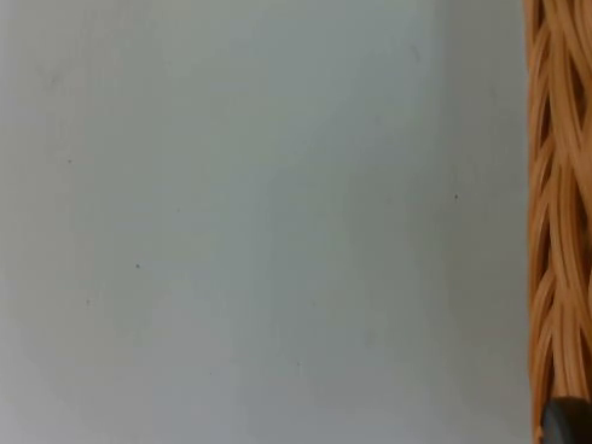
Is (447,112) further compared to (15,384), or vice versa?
(447,112)

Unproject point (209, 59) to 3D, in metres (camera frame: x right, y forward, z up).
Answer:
(-0.036, 0.313, 0.067)

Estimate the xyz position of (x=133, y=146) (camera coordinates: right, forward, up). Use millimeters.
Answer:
(-63, 295, 29)

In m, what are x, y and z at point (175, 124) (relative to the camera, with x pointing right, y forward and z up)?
(-0.048, 0.302, 0.039)

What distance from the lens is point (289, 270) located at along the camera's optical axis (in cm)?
30.5

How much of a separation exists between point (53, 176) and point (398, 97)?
0.503ft

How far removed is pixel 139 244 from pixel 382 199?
10.7cm

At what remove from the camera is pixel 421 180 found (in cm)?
33.4

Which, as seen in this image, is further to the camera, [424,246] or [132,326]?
[424,246]

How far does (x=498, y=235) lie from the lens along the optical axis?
0.34 metres

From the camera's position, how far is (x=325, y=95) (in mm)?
327

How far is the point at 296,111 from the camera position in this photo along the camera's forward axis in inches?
12.63

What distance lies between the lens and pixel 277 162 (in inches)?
12.33

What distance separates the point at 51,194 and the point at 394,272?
5.61 inches

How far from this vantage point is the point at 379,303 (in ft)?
1.03

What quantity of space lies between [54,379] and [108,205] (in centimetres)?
6.7

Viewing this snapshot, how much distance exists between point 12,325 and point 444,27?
23.1cm

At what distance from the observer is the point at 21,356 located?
266 millimetres

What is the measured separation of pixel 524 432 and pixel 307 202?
14.1 cm

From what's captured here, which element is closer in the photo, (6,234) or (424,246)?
(6,234)

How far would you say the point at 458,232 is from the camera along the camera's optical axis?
0.34 m
